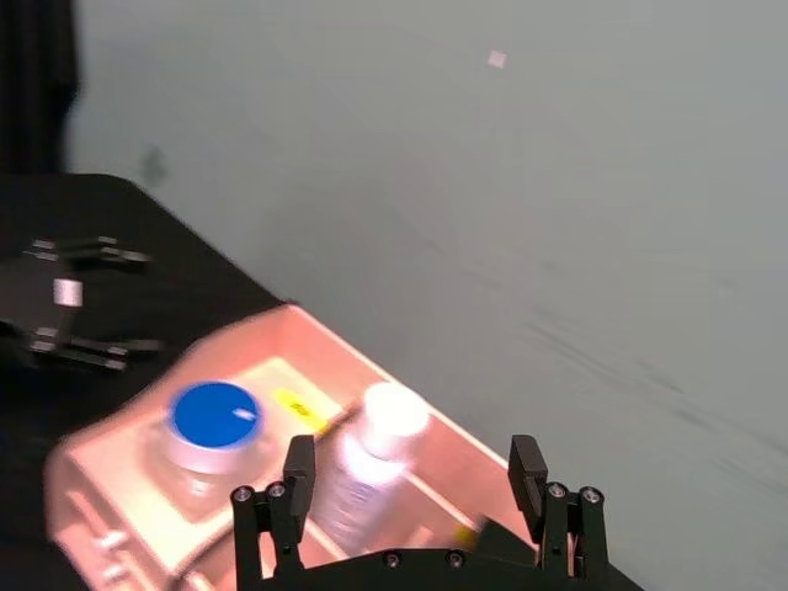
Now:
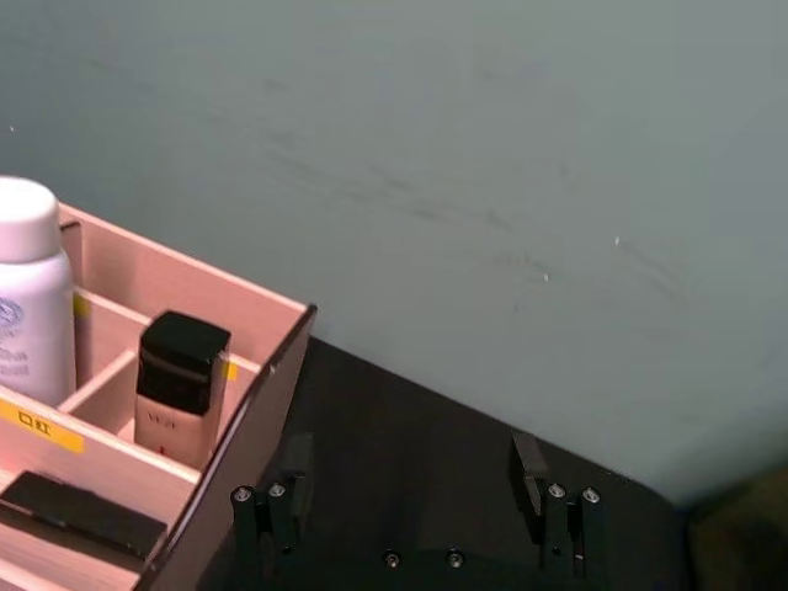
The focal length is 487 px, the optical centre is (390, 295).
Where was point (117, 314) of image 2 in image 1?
[423, 495]
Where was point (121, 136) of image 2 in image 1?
[393, 279]
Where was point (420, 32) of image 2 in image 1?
[722, 254]
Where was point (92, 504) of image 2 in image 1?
out of view
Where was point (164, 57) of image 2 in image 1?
[452, 227]
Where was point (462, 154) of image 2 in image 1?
[745, 373]
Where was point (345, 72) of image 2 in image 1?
[628, 272]
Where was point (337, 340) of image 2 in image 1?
hidden
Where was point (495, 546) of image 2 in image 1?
out of view
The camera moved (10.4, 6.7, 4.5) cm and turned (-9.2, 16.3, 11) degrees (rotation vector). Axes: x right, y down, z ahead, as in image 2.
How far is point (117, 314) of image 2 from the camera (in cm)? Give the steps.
In image 1: (423, 495)
Lens distortion: small
With the camera's turn undone = (423, 495) rotated by (9.2, -16.3, -11) degrees = (314, 414)
Parallax in x = 314 - 117 = 197 px
Pixels from centre = 314 - 390 = -76 px
Depth = (focal length * move right - pixels from centre * move ahead) / parallax = (487 * 10.4 - (-76) * 4.5) / 197 = (5064.8 - (-342)) / 197 = 5406.8 / 197 = 27.4 cm
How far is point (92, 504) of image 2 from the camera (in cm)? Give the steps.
In image 1: out of view, so can't triangulate
Depth by eye: about 23.9 cm
